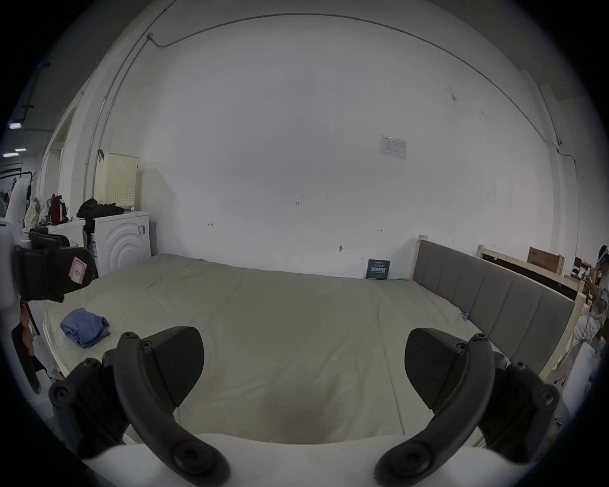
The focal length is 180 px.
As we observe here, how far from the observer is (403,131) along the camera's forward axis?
3.525 ft

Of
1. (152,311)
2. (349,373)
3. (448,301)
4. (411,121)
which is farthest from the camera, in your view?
(411,121)

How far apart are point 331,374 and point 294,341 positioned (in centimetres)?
17.2

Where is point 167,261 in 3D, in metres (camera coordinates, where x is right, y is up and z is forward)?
(-0.966, -0.127, 1.028)

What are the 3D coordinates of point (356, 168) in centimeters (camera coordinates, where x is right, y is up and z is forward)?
(35.9, 52.5, 114.9)

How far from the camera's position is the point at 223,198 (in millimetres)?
1213

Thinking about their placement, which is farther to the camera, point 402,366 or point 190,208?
point 190,208

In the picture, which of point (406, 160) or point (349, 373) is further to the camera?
point (406, 160)

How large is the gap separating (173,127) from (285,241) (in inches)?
58.00

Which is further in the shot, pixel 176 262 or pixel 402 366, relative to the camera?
pixel 176 262

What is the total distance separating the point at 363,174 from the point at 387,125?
46.8 centimetres

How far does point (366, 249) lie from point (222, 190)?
113.5 centimetres

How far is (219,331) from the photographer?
1.703 ft

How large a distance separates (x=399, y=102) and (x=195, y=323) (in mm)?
1906

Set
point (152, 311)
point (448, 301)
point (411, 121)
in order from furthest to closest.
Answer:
point (411, 121), point (448, 301), point (152, 311)

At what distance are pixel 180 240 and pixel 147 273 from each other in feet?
1.791

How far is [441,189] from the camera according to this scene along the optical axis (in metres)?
1.141

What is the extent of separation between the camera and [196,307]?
0.621 metres

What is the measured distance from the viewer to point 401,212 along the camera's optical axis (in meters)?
1.191

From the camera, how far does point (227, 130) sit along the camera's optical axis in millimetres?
1120

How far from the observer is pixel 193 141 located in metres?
1.134

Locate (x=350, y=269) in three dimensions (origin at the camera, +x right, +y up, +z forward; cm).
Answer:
(33.0, -18.4, 127.6)

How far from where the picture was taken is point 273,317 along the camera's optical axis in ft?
2.141
